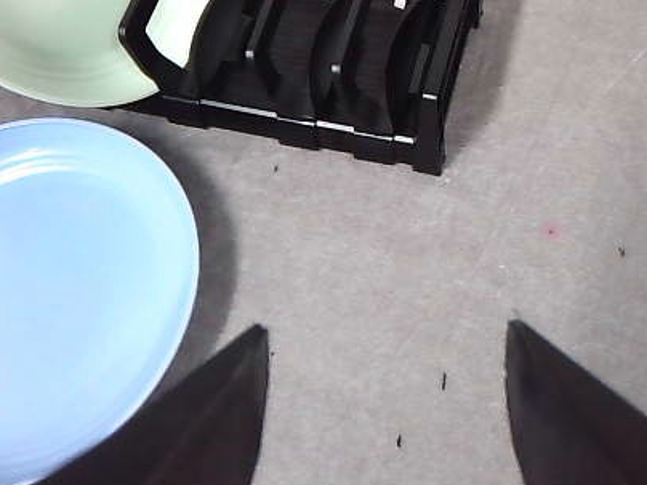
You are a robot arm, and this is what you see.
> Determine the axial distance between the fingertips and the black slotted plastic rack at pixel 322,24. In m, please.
0.32 m.
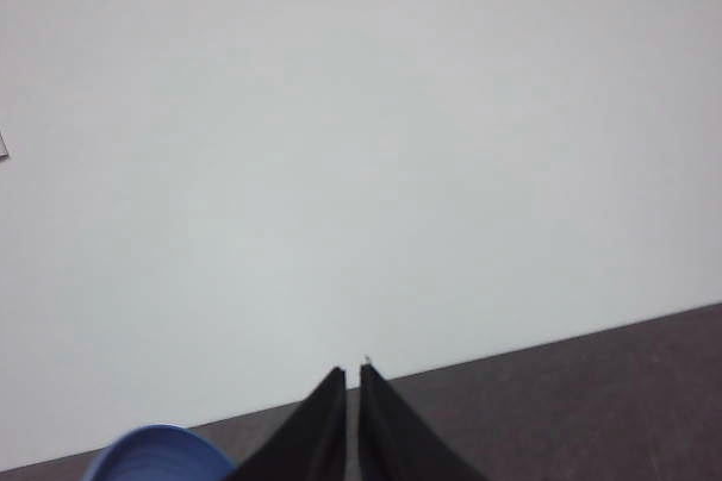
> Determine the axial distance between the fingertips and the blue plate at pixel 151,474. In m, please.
0.19 m.
